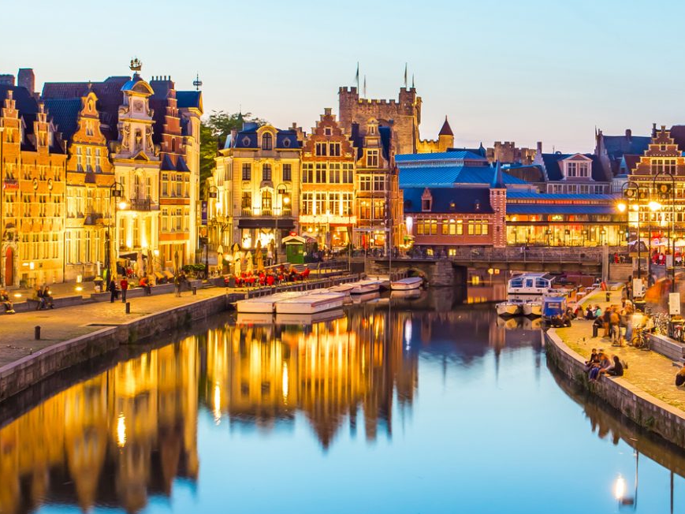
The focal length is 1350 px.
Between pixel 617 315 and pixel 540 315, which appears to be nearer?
pixel 617 315

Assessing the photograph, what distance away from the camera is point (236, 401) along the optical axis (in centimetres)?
4644

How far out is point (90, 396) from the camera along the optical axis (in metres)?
44.8

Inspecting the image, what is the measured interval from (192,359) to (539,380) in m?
14.4

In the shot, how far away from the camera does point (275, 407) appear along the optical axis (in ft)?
150

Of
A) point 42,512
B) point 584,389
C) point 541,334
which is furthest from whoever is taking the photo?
point 541,334

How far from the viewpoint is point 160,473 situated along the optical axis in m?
34.3

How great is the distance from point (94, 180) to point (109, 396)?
36.4 m

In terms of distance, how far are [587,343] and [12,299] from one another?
2726cm

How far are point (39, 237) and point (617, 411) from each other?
43009 mm

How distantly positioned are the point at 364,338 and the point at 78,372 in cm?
2206

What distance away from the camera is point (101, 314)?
60.7 meters

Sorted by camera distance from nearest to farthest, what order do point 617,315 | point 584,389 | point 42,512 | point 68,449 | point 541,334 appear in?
point 42,512
point 68,449
point 584,389
point 617,315
point 541,334

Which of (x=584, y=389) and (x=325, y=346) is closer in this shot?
(x=584, y=389)

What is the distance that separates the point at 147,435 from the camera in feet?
128

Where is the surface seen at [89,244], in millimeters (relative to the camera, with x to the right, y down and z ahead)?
(-14475, -739, 80272)

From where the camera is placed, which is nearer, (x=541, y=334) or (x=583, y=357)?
(x=583, y=357)

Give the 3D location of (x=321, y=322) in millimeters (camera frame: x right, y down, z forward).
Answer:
(-1114, 3564, 75140)

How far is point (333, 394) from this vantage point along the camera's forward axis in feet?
160

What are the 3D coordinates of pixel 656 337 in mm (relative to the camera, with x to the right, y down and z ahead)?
(11258, 2926, 47889)

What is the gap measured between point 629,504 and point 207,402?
19232 mm

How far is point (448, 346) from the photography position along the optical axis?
2540 inches

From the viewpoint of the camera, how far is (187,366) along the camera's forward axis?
5387 centimetres
